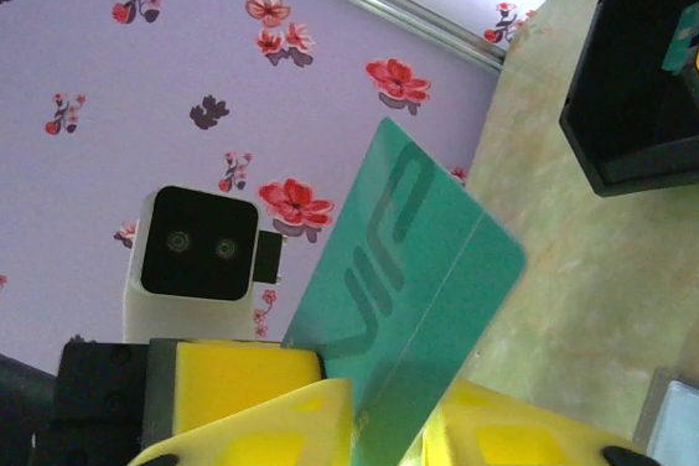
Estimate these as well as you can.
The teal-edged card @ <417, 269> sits 0.027 m from the gripper's fingertips.
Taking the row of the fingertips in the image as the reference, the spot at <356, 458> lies below it.
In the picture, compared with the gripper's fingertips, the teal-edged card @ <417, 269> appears higher.
